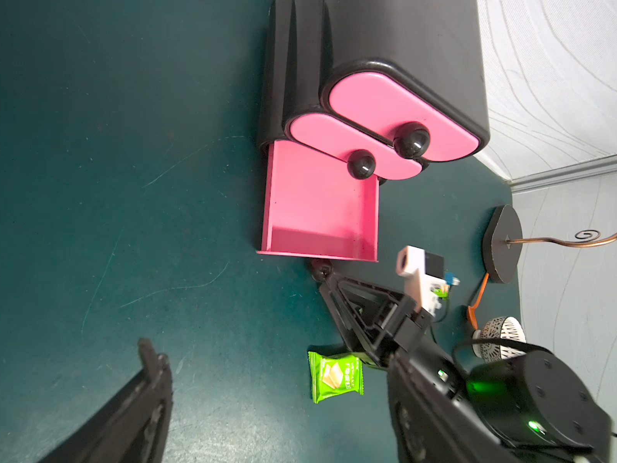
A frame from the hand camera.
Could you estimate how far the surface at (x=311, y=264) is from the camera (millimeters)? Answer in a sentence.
In this image, the depth of the surface at (x=311, y=264) is roughly 339 mm.
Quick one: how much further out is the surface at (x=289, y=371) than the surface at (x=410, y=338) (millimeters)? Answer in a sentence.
Subtracting the depth of the surface at (x=410, y=338) from that of the surface at (x=289, y=371) gives 57 mm.
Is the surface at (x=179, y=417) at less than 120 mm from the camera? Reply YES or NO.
NO
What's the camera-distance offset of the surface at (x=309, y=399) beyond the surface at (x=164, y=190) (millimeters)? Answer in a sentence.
The extra depth of the surface at (x=309, y=399) over the surface at (x=164, y=190) is 76 mm.
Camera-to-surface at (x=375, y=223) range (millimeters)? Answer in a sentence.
The photo places the surface at (x=375, y=223) at a depth of 354 mm.
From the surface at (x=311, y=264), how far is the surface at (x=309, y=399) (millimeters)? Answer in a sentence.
Taking depth into account, the surface at (x=311, y=264) and the surface at (x=309, y=399) are 154 mm apart.
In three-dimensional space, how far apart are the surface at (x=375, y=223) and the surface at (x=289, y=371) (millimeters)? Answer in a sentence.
The real-world distance between the surface at (x=375, y=223) and the surface at (x=289, y=371) is approximately 204 mm.
